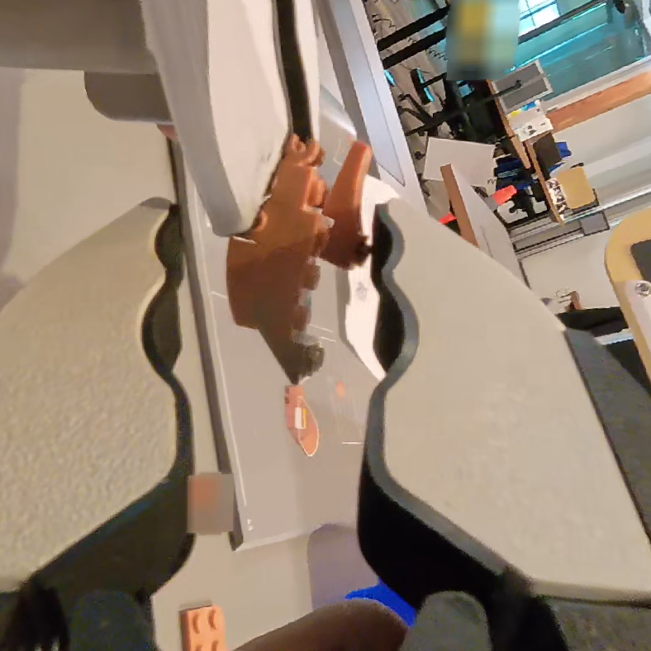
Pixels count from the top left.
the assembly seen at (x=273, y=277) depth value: 0.124 metres.
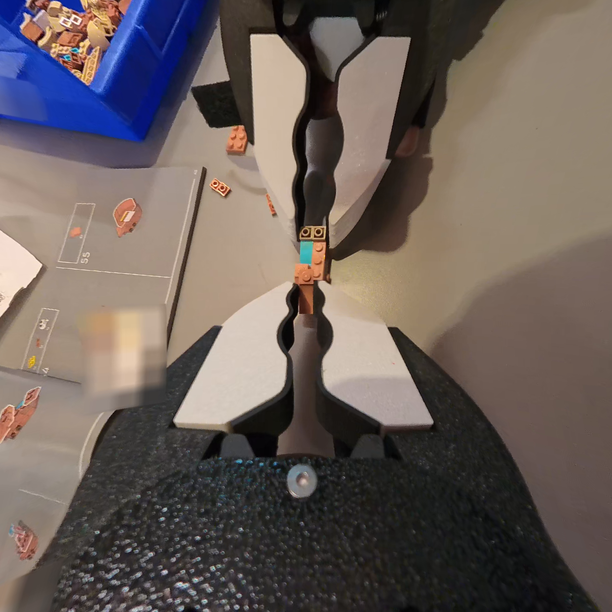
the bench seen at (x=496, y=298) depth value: 0.147 metres.
